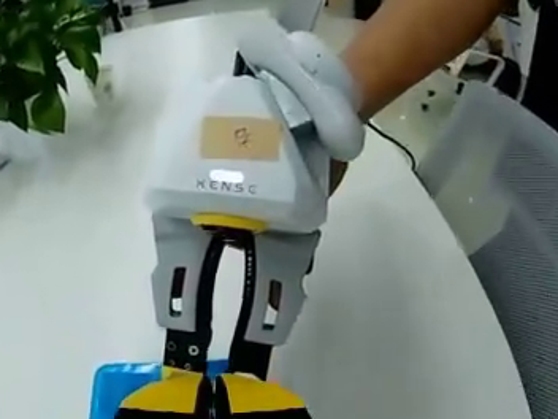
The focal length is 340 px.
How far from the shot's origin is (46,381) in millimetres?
222

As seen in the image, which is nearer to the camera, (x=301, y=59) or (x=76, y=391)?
(x=301, y=59)

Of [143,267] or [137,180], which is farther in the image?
[137,180]

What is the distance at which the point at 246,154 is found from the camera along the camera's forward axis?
0.108 metres

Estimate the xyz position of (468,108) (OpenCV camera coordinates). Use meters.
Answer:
(0.254, -0.130, 0.375)

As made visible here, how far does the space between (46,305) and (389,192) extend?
0.431 meters

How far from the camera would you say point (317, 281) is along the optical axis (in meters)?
0.322

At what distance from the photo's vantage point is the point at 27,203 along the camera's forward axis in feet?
1.336

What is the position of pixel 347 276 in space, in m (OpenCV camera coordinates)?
(0.070, 0.066, 0.326)

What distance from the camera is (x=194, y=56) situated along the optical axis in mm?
887

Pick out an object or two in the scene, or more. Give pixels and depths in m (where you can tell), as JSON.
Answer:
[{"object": "potted plant", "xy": [15, 64], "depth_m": 0.320}, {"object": "blue container", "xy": [111, 397]}]

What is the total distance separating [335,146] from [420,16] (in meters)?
0.165

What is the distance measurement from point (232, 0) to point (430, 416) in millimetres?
6107

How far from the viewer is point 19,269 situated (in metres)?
0.317

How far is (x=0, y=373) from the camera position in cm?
21.5

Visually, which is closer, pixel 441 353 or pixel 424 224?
pixel 441 353

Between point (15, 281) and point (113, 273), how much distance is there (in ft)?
0.454

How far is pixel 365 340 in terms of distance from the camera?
10.82 inches
